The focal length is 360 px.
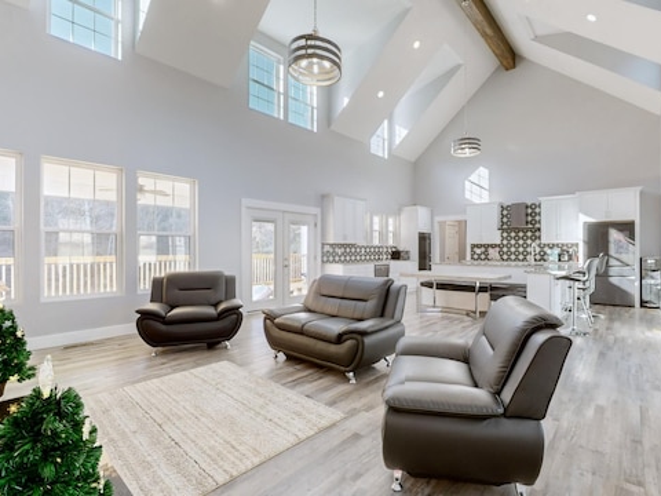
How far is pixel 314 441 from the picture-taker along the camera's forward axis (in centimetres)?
234

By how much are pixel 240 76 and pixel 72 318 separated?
4601 mm

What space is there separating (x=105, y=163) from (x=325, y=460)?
489cm

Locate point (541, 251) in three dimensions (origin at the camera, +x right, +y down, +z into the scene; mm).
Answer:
(5228, 84, 8419)

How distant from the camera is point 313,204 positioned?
7.94m

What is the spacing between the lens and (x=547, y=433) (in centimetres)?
230

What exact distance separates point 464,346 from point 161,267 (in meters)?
4.83

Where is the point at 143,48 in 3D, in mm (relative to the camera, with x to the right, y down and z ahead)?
(-2614, -2828, 5368)

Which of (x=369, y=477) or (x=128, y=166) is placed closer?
(x=369, y=477)

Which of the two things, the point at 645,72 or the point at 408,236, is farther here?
the point at 408,236

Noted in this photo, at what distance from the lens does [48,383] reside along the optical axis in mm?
1190

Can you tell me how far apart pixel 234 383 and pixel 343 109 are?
641 cm

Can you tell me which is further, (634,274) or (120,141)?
(634,274)

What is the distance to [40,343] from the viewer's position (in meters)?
4.69

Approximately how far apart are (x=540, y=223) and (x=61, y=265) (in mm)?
9249

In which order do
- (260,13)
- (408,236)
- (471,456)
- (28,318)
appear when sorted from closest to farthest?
(471,456), (28,318), (260,13), (408,236)

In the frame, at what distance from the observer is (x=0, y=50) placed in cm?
443

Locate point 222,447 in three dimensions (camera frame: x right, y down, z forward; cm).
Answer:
(-66, 124, 231)

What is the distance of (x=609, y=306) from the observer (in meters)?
6.94

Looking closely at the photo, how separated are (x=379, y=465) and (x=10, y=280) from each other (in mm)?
4903

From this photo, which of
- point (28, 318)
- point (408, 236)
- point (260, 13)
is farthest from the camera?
point (408, 236)

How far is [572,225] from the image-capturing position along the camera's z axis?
304 inches

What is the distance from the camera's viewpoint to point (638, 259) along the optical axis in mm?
6823
